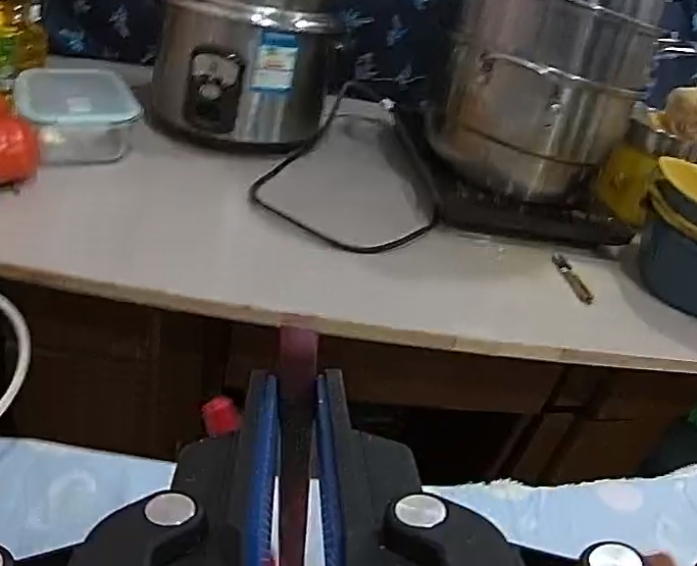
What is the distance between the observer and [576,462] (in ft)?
2.931

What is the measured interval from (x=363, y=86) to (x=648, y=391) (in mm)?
693

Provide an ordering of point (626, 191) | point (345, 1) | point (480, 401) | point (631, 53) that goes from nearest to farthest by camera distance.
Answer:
1. point (631, 53)
2. point (480, 401)
3. point (626, 191)
4. point (345, 1)

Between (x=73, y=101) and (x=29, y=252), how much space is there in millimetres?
235

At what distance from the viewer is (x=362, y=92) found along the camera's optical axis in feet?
3.546

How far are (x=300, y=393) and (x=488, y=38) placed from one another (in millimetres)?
650

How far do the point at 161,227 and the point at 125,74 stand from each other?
0.508 m

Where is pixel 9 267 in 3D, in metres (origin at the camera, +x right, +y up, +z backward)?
(-0.298, 0.009, -0.498)

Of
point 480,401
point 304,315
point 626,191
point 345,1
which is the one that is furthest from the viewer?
point 345,1

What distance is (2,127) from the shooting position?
573 mm

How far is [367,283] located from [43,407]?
1.515 feet

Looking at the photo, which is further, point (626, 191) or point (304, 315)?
point (626, 191)

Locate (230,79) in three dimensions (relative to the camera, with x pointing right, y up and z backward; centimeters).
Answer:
(-14.0, 24.4, -71.4)

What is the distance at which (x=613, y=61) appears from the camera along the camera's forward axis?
2.157 feet

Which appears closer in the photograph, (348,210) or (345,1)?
(348,210)

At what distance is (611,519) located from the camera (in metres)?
0.442

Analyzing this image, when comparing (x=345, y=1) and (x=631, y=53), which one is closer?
(x=631, y=53)

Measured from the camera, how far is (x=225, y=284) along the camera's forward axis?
55.4 cm

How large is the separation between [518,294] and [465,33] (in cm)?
31.2

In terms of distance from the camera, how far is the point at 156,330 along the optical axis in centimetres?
68.5

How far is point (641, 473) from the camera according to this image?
0.953 metres

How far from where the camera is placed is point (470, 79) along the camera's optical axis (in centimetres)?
70.7

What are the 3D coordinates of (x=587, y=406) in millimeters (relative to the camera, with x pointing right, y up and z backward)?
(338, -178, -832)
